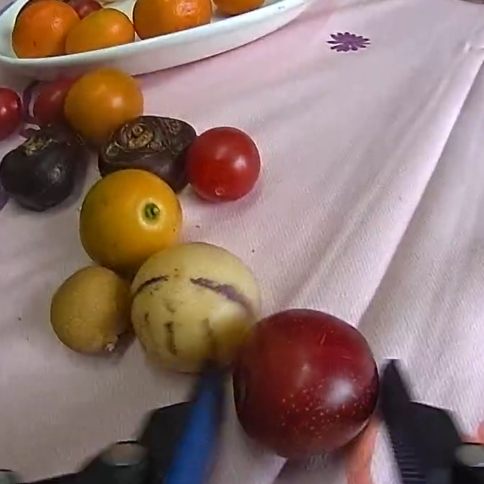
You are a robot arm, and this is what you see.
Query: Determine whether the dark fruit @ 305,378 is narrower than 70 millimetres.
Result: Yes
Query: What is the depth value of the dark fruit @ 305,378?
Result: The camera sees the dark fruit @ 305,378 at a depth of 99 millimetres.
